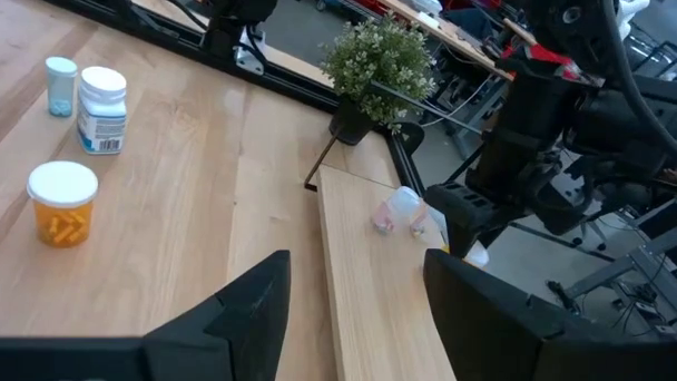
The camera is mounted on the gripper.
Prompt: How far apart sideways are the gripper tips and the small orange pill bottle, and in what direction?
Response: left 21.3 centimeters

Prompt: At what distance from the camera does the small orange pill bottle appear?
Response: 27.7 centimeters

